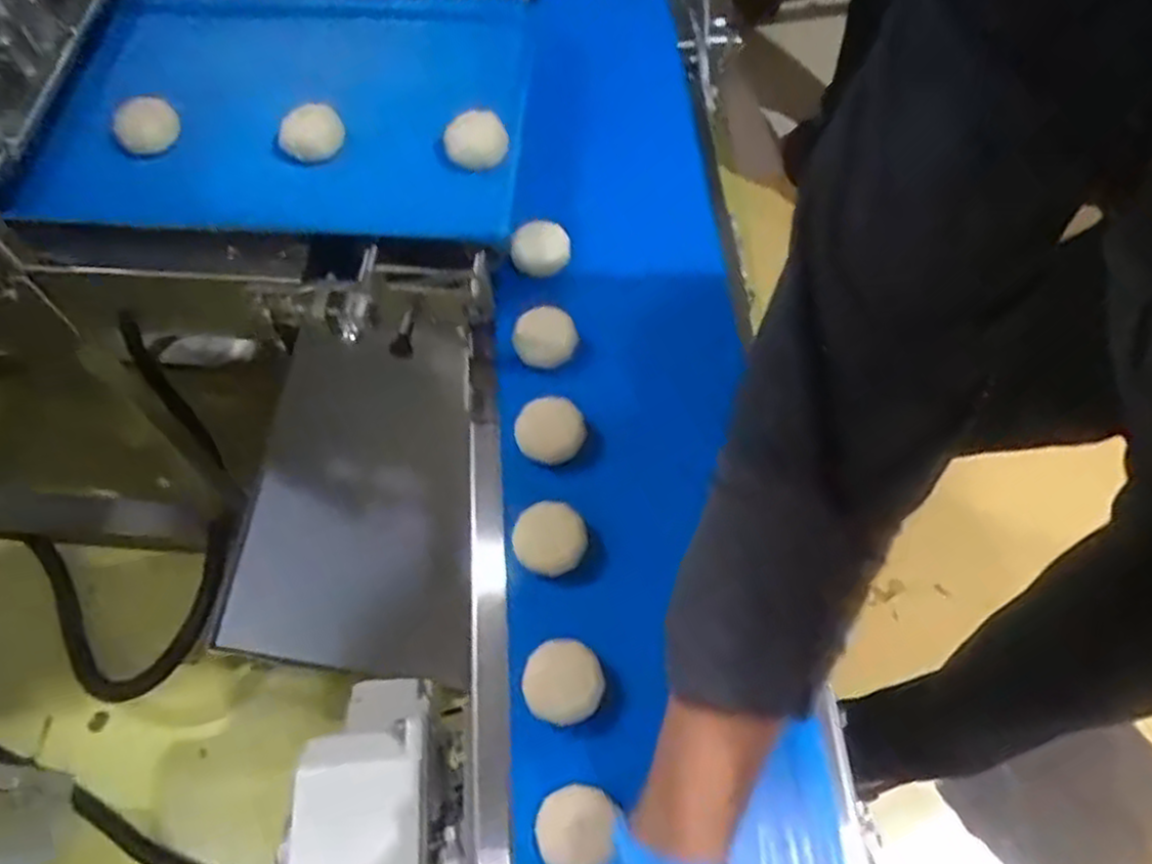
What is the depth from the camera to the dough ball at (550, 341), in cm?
63.6
